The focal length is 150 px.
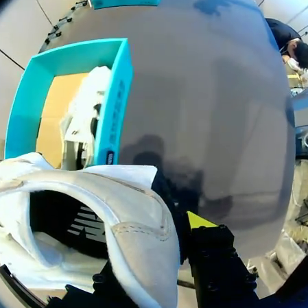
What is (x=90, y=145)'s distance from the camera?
26.6 cm

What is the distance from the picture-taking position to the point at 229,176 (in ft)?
1.199

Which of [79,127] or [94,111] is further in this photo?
[94,111]

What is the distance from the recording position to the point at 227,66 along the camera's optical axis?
373 millimetres

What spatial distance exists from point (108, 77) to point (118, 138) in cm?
15.1

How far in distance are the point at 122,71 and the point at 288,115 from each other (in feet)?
1.984

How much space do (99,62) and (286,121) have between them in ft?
2.186

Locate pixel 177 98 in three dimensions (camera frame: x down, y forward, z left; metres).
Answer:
(-0.150, 0.368, -0.059)

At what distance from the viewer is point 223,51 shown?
1.229ft

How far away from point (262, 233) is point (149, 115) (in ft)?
1.853

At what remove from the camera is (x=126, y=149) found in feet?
1.190

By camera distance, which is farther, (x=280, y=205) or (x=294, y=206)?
(x=294, y=206)

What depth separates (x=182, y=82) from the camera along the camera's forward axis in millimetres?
369

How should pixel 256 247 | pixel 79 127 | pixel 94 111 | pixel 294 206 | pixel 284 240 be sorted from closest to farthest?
pixel 79 127 < pixel 94 111 < pixel 256 247 < pixel 284 240 < pixel 294 206

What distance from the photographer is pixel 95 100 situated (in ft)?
0.927

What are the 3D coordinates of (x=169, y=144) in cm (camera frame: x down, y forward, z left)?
(-2.4, 36.5, -4.0)

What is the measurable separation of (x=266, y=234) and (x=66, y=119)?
2.349 feet

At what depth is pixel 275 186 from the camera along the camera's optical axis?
367mm

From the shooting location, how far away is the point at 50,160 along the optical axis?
0.350 meters

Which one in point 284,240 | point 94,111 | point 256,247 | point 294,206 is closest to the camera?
point 94,111

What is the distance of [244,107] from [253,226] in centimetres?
40.4

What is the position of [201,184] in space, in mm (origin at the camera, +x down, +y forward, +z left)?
(80, 364, -126)
